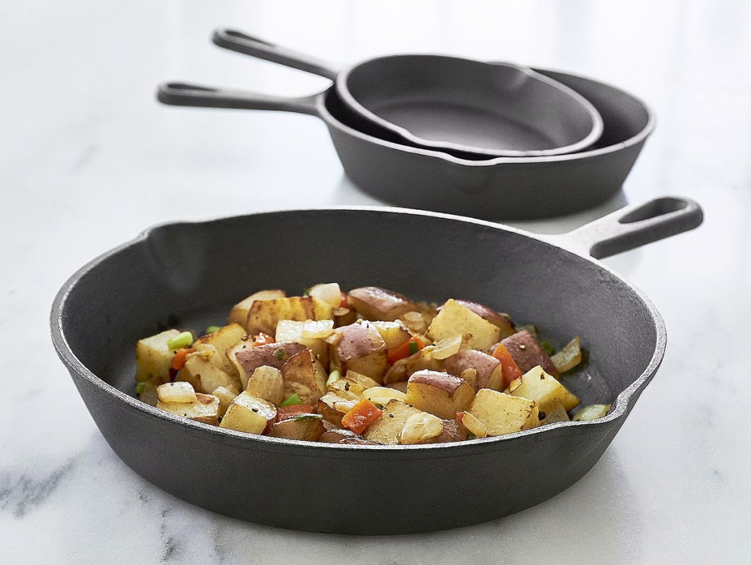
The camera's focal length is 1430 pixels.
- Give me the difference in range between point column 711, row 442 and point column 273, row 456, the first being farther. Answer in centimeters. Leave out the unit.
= 10.9
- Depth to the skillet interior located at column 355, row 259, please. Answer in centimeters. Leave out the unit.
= 70.0
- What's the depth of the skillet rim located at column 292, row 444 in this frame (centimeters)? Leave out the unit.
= 50.1
